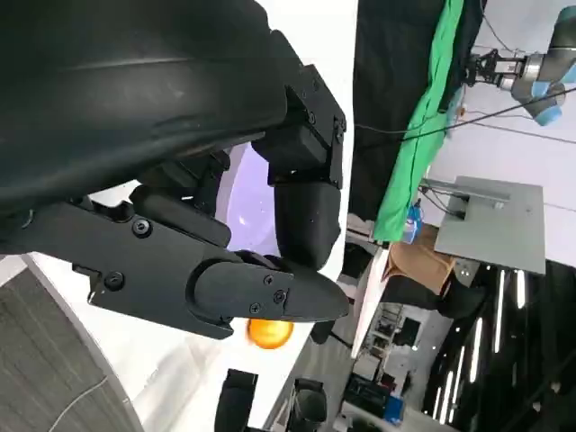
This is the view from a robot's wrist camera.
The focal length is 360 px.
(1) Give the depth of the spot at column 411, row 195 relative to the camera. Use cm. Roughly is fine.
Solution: Somewhere near 101 centimetres.
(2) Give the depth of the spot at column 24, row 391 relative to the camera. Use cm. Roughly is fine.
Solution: Somewhere near 98 centimetres.
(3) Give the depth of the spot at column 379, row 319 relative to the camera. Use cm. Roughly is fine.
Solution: Somewhere near 565 centimetres.
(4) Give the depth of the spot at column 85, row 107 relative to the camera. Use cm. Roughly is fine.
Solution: Somewhere near 5 centimetres.
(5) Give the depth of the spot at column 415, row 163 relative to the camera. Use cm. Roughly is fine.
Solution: Somewhere near 92 centimetres.
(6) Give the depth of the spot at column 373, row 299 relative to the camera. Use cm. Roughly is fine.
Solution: Somewhere near 139 centimetres.
